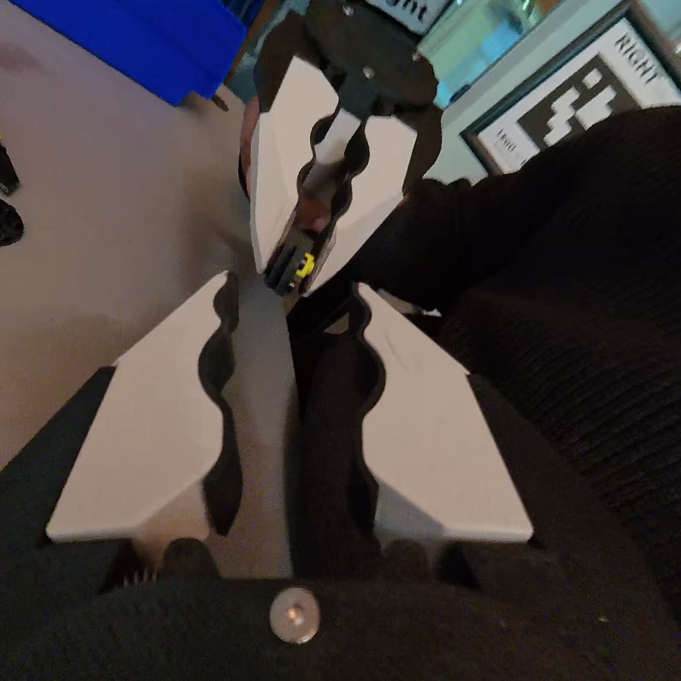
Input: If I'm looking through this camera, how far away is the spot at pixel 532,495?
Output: ~2.8 in
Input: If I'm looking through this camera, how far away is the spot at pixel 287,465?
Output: ~9.8 in
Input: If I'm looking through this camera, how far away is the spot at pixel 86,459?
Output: ~2.8 in
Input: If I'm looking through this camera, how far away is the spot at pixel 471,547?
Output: ~2.6 in
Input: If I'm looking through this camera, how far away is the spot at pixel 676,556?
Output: ~6.8 in
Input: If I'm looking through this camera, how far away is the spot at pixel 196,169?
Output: ~14.3 in
